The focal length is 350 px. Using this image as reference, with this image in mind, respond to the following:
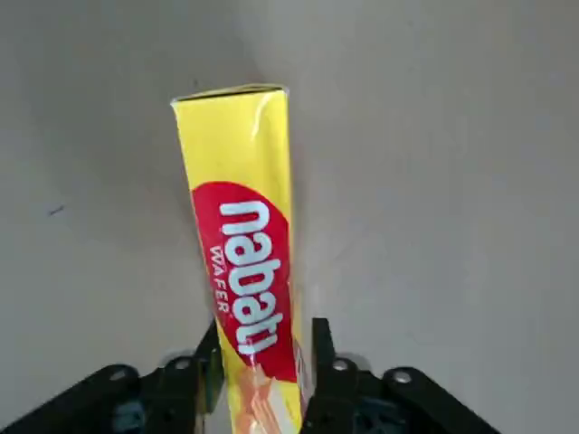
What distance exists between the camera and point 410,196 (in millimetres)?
212

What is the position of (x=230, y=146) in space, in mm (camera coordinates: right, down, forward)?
(-19, -24, 109)

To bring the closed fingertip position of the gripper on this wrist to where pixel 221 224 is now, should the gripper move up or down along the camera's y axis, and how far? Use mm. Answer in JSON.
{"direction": "up", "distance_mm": 50}

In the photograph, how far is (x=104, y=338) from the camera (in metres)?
0.219

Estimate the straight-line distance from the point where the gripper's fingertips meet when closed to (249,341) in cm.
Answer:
3.0

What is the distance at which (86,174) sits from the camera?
193mm

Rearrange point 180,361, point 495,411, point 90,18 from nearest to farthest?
point 180,361, point 90,18, point 495,411

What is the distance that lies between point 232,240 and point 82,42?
143 mm

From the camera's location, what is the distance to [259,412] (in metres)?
0.134

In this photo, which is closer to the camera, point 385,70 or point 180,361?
point 180,361

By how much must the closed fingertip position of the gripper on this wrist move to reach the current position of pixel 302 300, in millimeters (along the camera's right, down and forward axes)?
(16, -1, 68)

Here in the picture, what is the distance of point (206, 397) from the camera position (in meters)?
0.117

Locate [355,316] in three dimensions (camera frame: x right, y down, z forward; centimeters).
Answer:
(4.3, 6.2, 23.0)

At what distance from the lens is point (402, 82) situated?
0.195m

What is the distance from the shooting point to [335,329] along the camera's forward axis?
23.1cm

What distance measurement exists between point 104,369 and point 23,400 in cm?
18.4

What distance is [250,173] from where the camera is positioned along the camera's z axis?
111mm

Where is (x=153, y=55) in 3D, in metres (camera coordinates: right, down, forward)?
(-0.071, -0.086, 0.180)

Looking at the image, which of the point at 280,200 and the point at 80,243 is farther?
the point at 80,243

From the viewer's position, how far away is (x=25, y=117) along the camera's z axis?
0.183 meters

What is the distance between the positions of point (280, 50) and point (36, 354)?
0.770 feet

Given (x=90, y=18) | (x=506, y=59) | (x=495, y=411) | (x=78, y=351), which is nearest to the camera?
(x=90, y=18)

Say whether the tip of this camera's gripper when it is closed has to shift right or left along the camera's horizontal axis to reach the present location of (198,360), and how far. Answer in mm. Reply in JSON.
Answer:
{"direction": "left", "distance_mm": 22}

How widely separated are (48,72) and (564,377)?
0.387 metres

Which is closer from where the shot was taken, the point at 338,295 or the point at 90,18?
the point at 90,18

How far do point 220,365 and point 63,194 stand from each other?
13.7 centimetres

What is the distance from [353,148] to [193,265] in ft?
0.384
